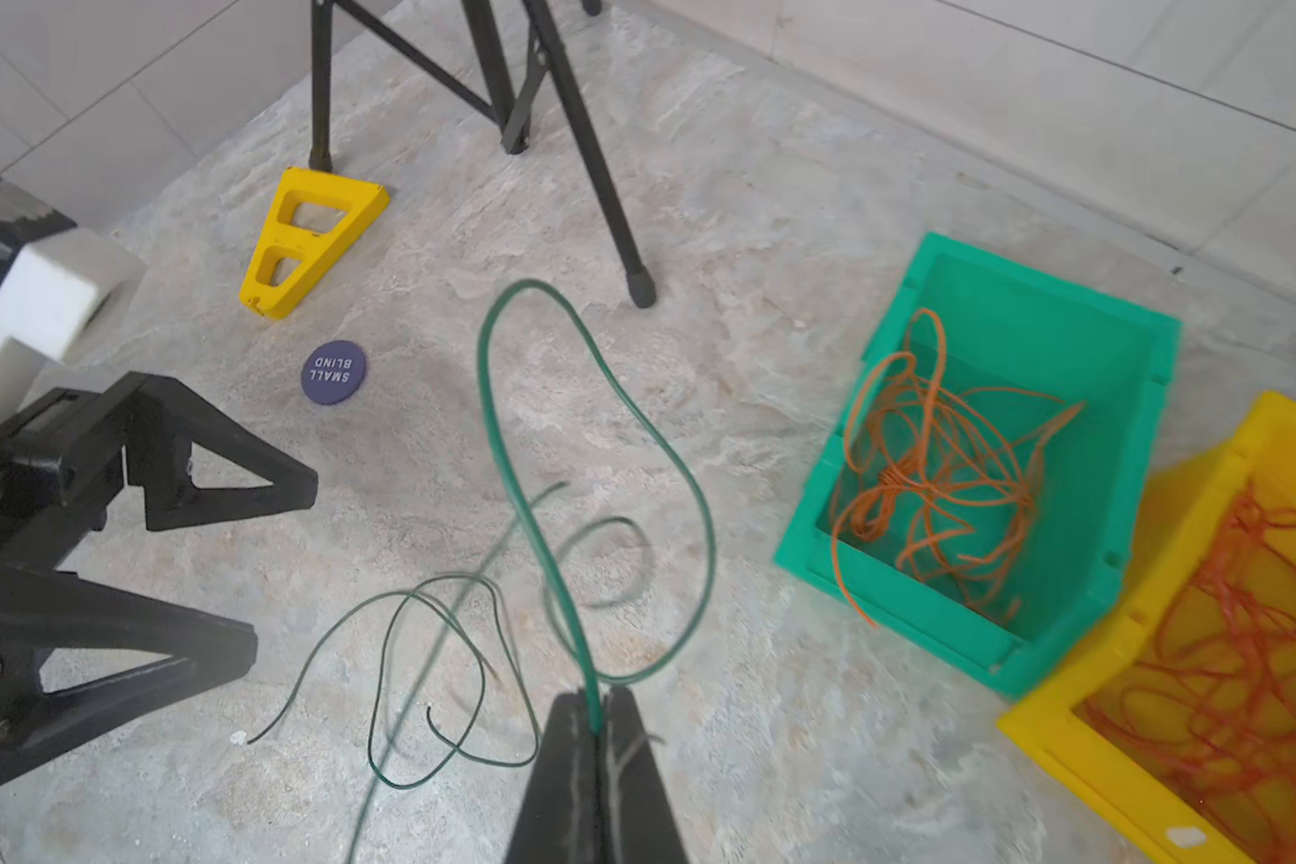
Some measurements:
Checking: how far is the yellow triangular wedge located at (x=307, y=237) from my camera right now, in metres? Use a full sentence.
The camera is separated from the yellow triangular wedge located at (x=307, y=237) by 0.483m.
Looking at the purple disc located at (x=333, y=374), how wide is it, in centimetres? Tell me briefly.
Measured across, the purple disc located at (x=333, y=374) comes to 5.1cm.
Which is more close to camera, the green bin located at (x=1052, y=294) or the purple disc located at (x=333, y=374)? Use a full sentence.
Of the green bin located at (x=1052, y=294) and the purple disc located at (x=333, y=374), the shallower in depth is the green bin.
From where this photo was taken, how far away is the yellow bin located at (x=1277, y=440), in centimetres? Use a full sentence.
The yellow bin located at (x=1277, y=440) lies at roughly 27.0cm from the camera.
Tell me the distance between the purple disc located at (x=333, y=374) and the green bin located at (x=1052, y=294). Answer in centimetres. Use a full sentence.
distance from the purple disc located at (x=333, y=374) to the green bin located at (x=1052, y=294) is roughly 44.9cm
